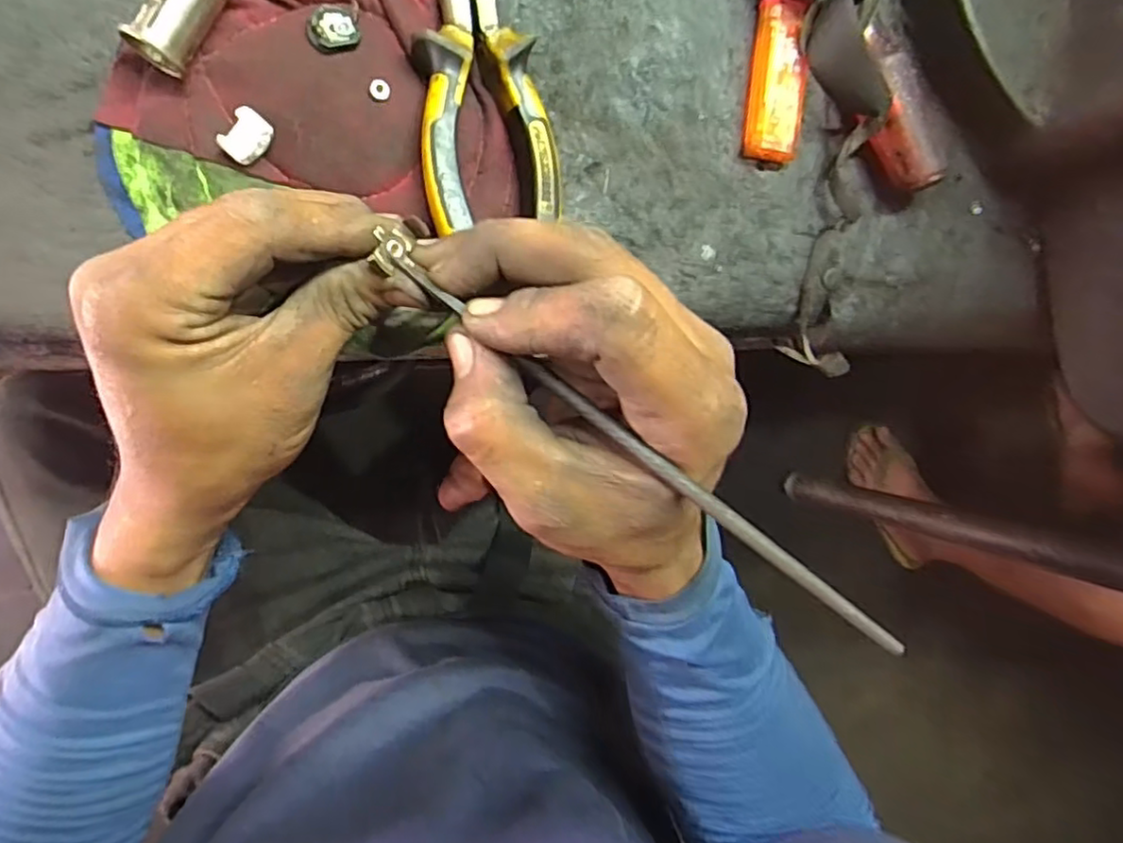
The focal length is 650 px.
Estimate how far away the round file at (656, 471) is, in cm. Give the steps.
Opposite edges: (391, 260), (902, 654)
Actual size ≈ 18.8 cm
Size in pixels = sqrt((902 - 391)^2 + (654 - 260)^2) = 645 px
Distance = focal length * actual size / size in pixels = 650 * 18.8 / 645 = 18.9 cm
